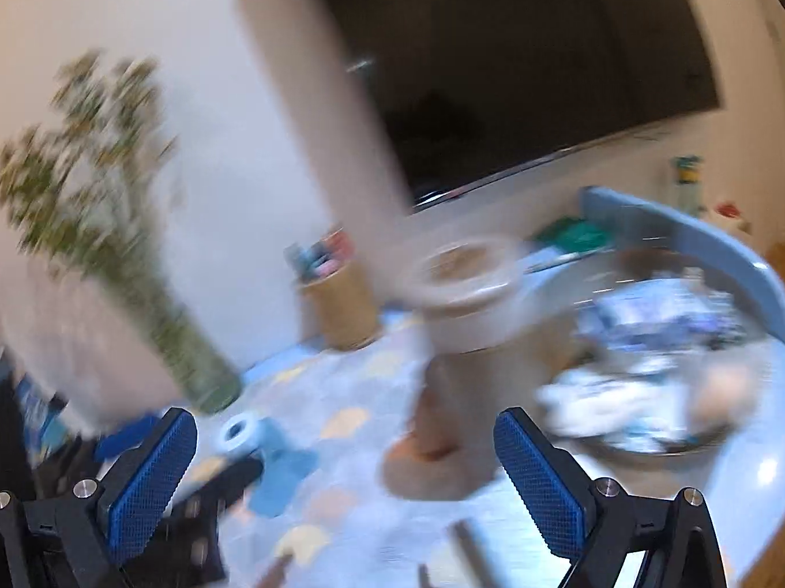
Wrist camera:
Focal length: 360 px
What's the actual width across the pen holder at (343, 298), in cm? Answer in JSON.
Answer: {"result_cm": 8.4}
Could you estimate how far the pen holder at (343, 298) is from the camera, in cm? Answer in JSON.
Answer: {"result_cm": 46.3}
